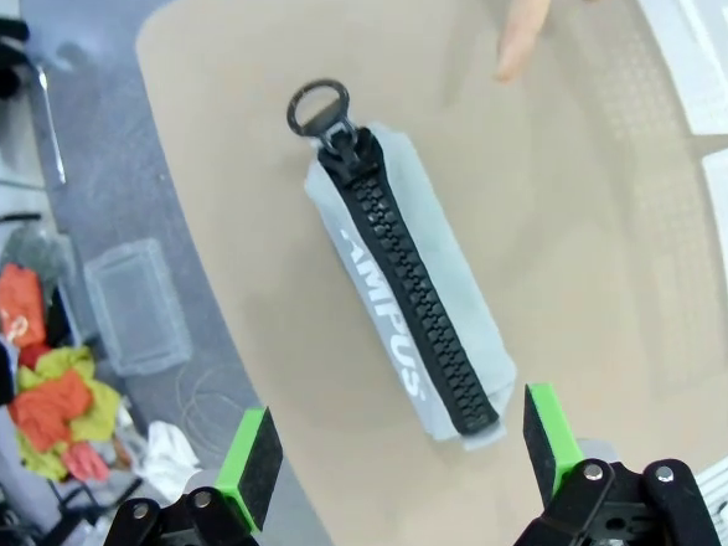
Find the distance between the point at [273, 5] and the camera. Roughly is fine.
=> Around 31 centimetres
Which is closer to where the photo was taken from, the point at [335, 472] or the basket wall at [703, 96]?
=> The basket wall at [703, 96]
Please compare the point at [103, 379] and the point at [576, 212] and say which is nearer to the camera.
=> The point at [576, 212]
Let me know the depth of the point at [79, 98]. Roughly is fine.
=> Around 124 centimetres
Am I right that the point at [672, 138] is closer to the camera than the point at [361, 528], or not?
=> Yes
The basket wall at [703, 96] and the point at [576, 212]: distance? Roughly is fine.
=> Around 15 centimetres
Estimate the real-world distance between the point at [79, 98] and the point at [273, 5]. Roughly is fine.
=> Around 135 centimetres
